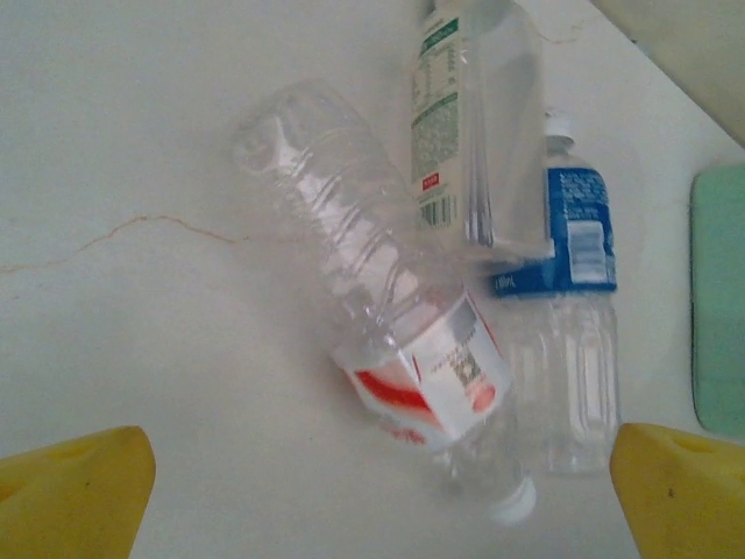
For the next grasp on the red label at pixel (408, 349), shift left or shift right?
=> right
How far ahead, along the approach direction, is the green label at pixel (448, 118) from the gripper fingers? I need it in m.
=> 0.171 meters
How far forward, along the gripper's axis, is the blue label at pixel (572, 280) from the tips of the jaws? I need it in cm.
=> 14.8 centimeters
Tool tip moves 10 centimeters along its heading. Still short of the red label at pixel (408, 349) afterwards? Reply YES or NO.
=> NO
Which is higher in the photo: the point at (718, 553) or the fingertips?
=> the fingertips
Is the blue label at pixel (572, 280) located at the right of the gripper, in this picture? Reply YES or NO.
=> YES
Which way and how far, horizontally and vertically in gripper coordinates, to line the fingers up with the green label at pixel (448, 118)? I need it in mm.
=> 35 millimeters right; 46 millimeters up
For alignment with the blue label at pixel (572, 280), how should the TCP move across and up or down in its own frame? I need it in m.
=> 0.102 meters right; 0.033 meters down
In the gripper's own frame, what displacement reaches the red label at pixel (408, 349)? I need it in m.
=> 0.012 meters right; 0.032 meters down; 0.083 meters forward
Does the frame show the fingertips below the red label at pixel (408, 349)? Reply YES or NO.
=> YES
